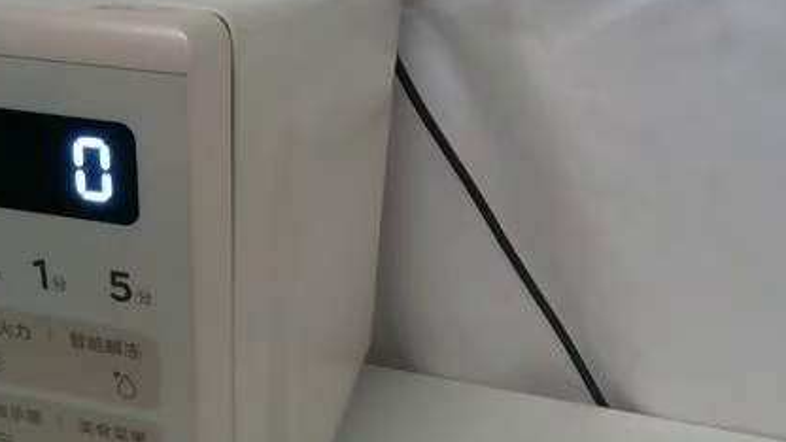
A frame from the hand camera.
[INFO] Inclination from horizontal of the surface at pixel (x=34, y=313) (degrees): 90
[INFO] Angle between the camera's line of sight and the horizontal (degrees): 20
